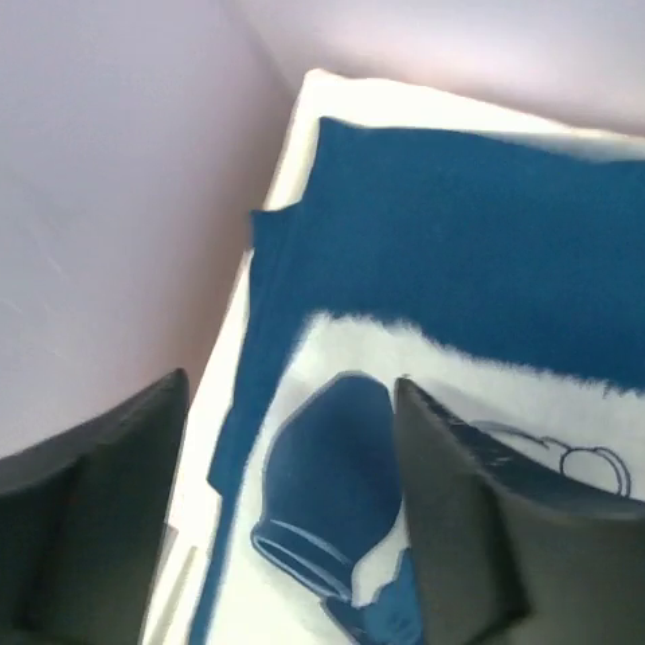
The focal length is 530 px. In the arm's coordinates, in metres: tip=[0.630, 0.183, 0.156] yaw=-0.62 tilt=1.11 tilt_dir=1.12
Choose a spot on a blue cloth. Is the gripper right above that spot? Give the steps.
Blue cloth: pixel (552, 262)
Spot straight below the gripper: (345, 401)
Offset right in the picture ≈ 0.077 m
Offset up in the picture ≈ 0.047 m
Picture right, in the arm's axes = (cos(yaw), sin(yaw)) = (cos(-0.62), sin(-0.62)) = (0.814, -0.581)
Picture up, in the arm's axes = (-sin(yaw), cos(yaw)) = (0.581, 0.814)
Move = offset right * picture right + offset up * picture up = 0.077 * (0.814, -0.581) + 0.047 * (0.581, 0.814) = (0.090, -0.006) m
Target = tip + move = (0.630, 0.183) + (0.090, -0.006) = (0.720, 0.177) m
Length of the move = sqrt(0.090^2 + (-0.006)^2) = 0.090 m
Lined up (within 0.02 m)? 0.090 >= 0.02, so no
